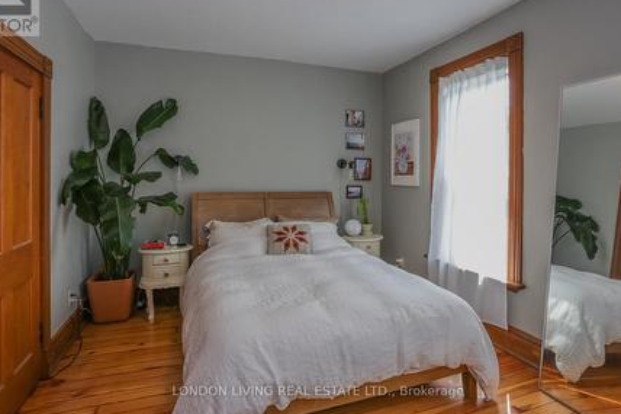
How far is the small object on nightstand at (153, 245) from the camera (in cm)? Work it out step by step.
Edge pixels: (140, 245), (165, 244)
Physical size ≈ 23.4 cm
Size in the image = √((165 - 140)² + (245 - 244)²) = 25 px
Focal length ≈ 340 px
Distance = focal length × physical size / size in the image = 340 × 23.4 / 25 = 318.2 cm
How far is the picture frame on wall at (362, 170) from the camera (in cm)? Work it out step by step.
Edge pixels: (362, 157), (362, 181)
Physical size ≈ 29.6 cm
Size in the image = 181 - 157 = 24 px
Distance = focal length × physical size / size in the image = 340 × 29.6 / 24 = 419.3 cm
